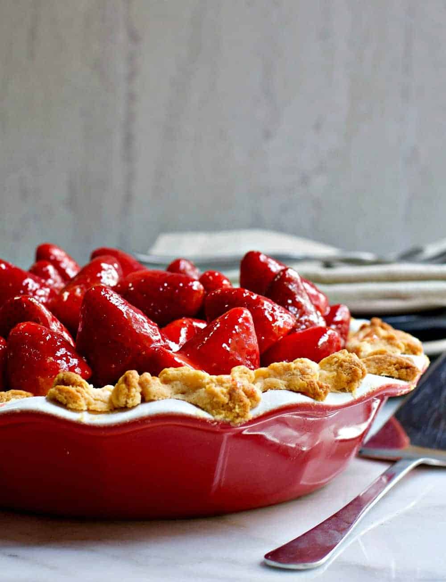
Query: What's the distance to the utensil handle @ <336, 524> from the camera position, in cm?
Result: 55.4 centimeters
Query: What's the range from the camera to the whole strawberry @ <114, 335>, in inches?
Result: 22.5 inches
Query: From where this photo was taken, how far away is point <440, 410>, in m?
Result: 0.722 meters
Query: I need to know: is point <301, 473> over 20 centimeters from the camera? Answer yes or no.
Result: yes
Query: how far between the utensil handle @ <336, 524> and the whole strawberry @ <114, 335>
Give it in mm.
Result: 139 millimeters
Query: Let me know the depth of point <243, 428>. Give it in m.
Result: 0.524 meters
